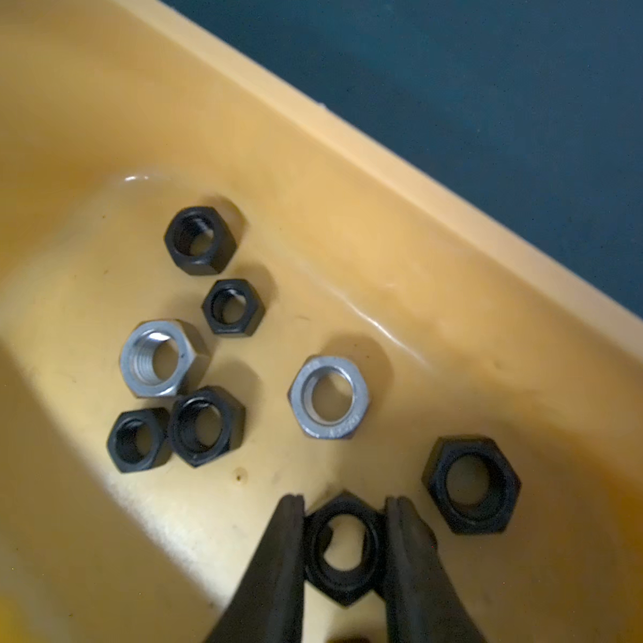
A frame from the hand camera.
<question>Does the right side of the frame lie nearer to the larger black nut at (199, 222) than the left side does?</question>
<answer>No</answer>
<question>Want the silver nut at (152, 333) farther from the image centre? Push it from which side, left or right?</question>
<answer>Right</answer>
